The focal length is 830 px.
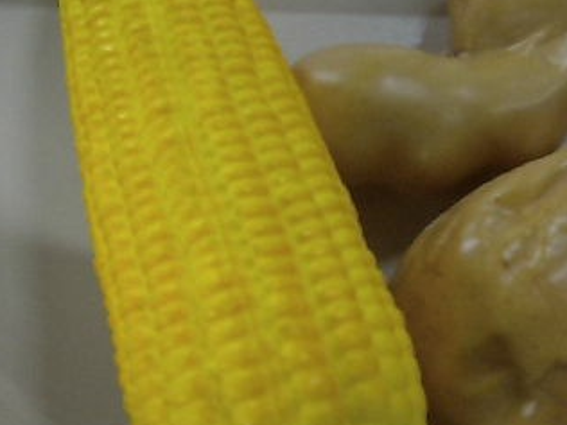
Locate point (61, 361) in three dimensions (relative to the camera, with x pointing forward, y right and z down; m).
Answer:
(0.193, -0.051, 0.034)

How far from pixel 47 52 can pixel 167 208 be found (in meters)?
0.112

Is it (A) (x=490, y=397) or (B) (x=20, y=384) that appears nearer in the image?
(A) (x=490, y=397)

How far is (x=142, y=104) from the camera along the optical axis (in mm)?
146

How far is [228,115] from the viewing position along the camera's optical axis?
144 mm

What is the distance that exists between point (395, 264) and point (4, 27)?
0.415ft

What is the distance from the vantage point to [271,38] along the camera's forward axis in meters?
0.164

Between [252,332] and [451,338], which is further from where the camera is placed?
[451,338]

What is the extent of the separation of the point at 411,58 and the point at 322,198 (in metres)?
0.066

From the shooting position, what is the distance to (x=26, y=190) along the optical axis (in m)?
0.213

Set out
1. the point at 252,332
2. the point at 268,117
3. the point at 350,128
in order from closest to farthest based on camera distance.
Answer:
the point at 252,332
the point at 268,117
the point at 350,128

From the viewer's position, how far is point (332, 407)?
12.0cm

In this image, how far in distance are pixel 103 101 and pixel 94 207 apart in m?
0.020

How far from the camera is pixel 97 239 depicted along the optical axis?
0.145 metres

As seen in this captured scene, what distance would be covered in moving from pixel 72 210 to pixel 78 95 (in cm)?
6.4

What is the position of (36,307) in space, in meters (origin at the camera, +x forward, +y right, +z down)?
(0.200, -0.059, 0.023)

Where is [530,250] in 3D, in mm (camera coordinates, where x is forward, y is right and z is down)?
(150, 44, 7)

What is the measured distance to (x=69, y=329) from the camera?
0.198m

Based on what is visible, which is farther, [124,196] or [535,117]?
[535,117]

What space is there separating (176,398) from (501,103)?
0.106 m

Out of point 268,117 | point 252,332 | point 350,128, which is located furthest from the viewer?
point 350,128

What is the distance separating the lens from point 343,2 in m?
0.236

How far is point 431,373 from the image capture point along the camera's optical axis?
15.5cm
